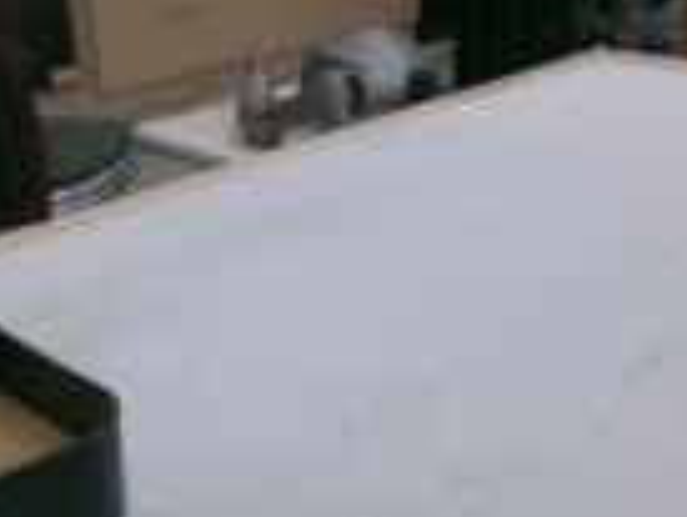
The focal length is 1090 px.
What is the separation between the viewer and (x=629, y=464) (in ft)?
0.953

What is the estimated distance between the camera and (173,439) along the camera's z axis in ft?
0.999

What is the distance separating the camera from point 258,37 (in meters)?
3.285

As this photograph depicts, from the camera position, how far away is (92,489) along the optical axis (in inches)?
9.92

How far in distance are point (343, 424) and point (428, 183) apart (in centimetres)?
22.0

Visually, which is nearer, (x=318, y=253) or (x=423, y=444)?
(x=423, y=444)

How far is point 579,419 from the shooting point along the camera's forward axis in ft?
1.026

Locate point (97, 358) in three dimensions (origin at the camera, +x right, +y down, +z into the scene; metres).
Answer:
(-0.081, 0.033, 0.352)

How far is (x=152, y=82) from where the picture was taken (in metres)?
3.069

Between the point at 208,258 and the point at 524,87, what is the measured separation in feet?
1.005

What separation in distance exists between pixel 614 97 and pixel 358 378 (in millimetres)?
361

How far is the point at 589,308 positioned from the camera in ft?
1.252

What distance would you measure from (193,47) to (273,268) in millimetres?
2808

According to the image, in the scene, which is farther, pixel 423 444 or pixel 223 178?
pixel 223 178

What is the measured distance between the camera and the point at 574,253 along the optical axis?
0.430 metres

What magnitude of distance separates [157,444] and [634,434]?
0.434 ft

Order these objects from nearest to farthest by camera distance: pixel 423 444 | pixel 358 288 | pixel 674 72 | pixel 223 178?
pixel 423 444 < pixel 358 288 < pixel 223 178 < pixel 674 72

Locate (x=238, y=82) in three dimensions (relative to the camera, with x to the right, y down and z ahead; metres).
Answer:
(-0.321, -0.515, 3.280)

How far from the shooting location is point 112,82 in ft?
9.784

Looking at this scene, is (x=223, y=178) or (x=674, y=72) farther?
(x=674, y=72)

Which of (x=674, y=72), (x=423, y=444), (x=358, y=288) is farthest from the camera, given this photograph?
(x=674, y=72)

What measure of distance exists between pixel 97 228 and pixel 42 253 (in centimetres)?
3.4

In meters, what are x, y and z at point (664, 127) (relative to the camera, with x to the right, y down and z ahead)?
(0.164, -0.066, 0.588)
